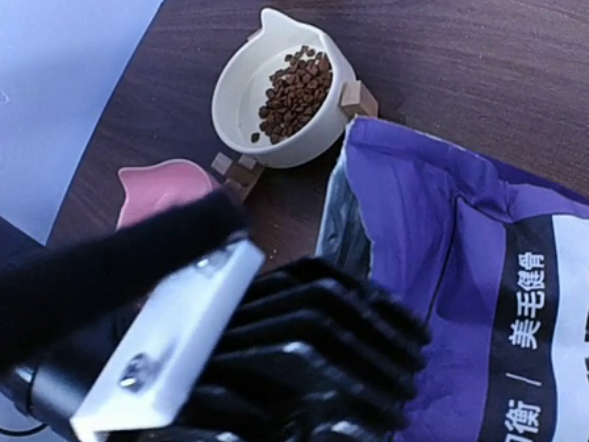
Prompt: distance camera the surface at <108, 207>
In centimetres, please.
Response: About 52.7 centimetres

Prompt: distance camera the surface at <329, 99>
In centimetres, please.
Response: About 32.8 centimetres

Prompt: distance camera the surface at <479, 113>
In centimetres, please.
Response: About 32.0 centimetres

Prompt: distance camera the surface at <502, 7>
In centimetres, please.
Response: About 32.8 centimetres

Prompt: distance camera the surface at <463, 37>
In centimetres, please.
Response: About 34.1 centimetres

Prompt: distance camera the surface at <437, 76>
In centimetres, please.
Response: About 34.5 centimetres

